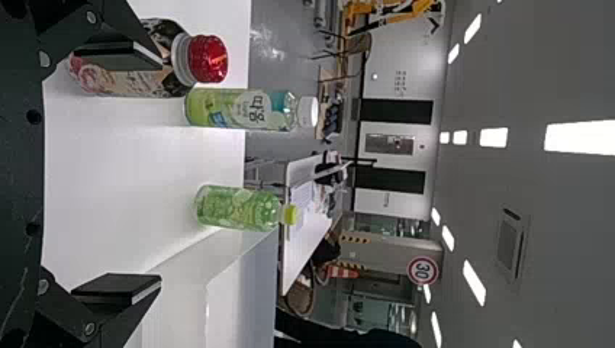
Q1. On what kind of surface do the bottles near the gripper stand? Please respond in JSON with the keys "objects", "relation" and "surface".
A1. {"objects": "bottles", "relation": "on", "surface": "white tabletop"}

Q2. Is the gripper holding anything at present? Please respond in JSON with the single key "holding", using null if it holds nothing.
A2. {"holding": null}

Q3. How far away does point [314, 197] sit from the point where this was shot?
A3. 1.76 m

Q4. Determine whether the red-capped bottle at [131, 83] is positioned at a distance of less than 0.4 m from the camera.
A4. yes

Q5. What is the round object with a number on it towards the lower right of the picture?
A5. It is a round sign with a red border and the number 30.

Q6. Which object, point [402, 241] or point [580, 70], has more distance to the camera?
A6. point [402, 241]

Q7. Point [337, 94] — depth?
A7. 5.51 m

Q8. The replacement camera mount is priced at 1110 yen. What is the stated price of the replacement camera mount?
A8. 1110 yen

